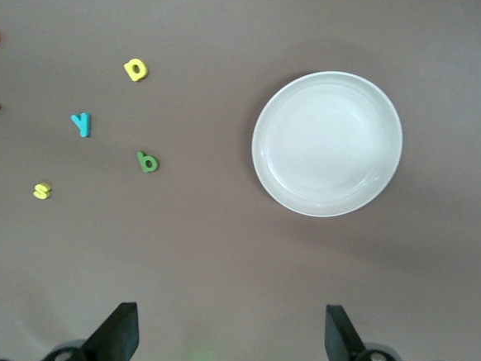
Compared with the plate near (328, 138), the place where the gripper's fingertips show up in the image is lower.
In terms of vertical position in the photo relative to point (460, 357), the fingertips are further up.
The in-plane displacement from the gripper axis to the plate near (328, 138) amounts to 11.4 centimeters to the right and 10.6 centimeters up.
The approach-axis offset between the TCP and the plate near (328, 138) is 29.3 centimeters.
